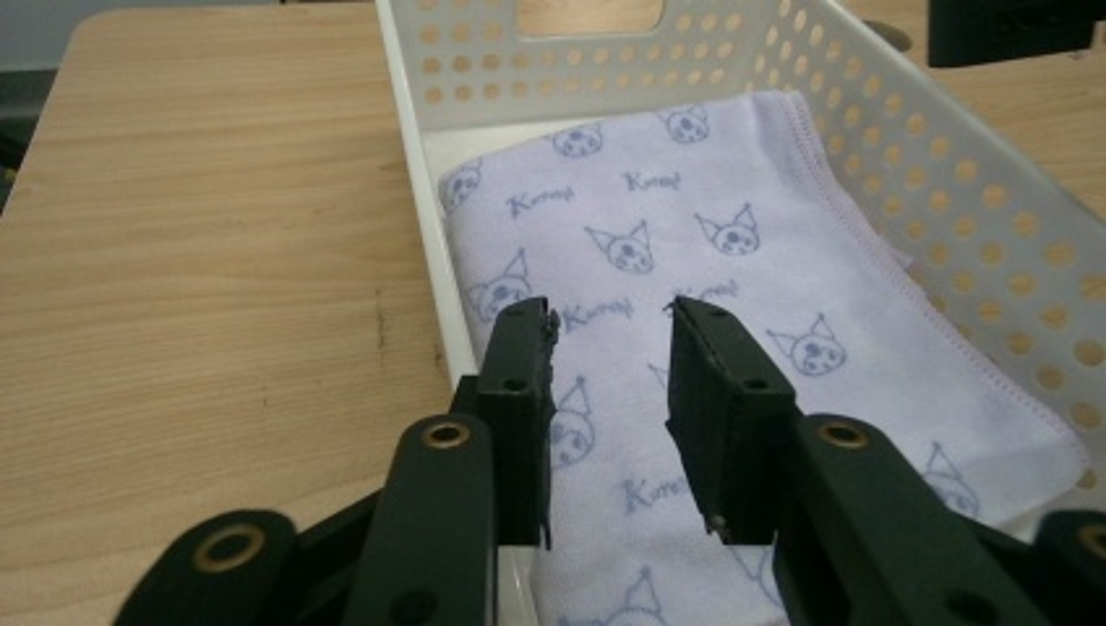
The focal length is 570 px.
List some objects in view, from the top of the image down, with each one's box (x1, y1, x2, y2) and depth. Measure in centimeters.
1. white plastic basket: [378, 0, 1106, 509]; 20.2 cm
2. white cloth: [441, 91, 1085, 626]; 24.1 cm

